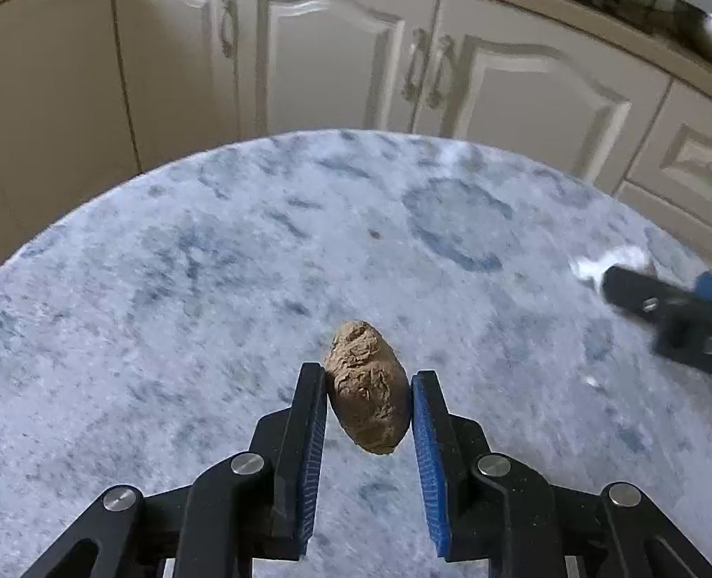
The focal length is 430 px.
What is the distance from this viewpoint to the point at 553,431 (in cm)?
20.0

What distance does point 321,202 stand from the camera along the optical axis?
0.286m

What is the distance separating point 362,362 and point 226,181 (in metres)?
0.213

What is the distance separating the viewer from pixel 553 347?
232 mm

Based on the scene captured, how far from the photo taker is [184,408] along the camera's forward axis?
0.188m

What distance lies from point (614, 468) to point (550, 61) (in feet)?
2.288

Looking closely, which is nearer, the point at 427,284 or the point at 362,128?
the point at 427,284

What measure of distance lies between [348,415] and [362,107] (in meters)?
0.842

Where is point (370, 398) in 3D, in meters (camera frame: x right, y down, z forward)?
(0.004, 0.029, 0.116)

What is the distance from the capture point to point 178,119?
1.052 m

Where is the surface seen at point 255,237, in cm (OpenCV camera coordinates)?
(-6.0, -3.0, 26.0)

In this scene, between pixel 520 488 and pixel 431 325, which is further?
pixel 431 325

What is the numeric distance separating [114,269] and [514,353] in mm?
228

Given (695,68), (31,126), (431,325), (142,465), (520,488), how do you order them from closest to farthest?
1. (520,488)
2. (142,465)
3. (431,325)
4. (695,68)
5. (31,126)

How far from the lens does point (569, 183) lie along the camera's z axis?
1.121 ft

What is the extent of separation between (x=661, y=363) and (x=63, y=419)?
0.334 metres

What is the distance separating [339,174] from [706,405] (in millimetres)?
296

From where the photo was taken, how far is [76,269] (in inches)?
8.95

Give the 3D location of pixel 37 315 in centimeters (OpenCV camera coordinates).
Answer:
(-17.7, 1.5, 20.3)

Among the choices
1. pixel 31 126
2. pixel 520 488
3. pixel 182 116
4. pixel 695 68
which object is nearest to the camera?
pixel 520 488

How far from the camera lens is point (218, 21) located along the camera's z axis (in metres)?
0.806

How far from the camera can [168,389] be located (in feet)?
0.630

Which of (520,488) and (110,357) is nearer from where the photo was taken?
(520,488)
